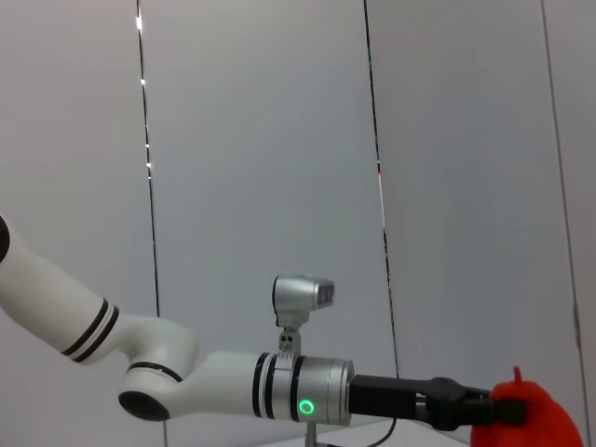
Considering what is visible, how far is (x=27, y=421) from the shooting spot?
79.9 cm

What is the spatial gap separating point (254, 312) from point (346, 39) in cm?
50.5

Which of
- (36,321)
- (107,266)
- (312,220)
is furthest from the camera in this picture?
(312,220)

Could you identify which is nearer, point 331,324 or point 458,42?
point 458,42

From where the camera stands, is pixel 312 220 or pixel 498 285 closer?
pixel 498 285

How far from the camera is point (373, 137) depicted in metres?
1.01

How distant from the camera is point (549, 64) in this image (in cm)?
64.9

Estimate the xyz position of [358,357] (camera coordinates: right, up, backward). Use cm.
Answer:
(9.5, -22.9, -97.7)

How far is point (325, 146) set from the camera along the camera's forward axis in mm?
981

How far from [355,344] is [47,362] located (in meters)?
0.48

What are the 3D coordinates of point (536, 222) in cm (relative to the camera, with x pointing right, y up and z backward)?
(27.8, 0.3, -68.0)

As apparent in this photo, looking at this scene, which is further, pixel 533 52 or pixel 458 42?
pixel 458 42

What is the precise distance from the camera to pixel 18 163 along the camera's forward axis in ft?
2.69

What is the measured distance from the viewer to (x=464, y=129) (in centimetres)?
79.3

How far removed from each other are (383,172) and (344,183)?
0.245ft

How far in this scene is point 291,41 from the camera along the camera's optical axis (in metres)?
0.97

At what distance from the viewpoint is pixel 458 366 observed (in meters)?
0.84

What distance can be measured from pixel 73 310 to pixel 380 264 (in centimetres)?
59.5

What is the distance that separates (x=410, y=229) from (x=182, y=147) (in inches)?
15.52

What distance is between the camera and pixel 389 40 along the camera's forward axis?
3.141 feet

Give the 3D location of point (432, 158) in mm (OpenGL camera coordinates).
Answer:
(196, 101, -865)

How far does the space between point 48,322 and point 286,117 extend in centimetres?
56.4

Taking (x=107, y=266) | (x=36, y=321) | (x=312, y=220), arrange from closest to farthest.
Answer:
1. (x=36, y=321)
2. (x=107, y=266)
3. (x=312, y=220)
